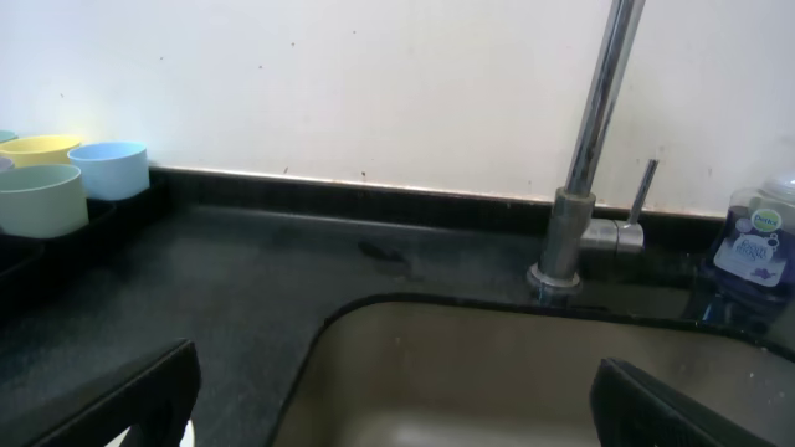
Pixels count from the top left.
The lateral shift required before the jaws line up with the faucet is 16.7 cm right.
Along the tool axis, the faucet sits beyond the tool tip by 27.0 cm.
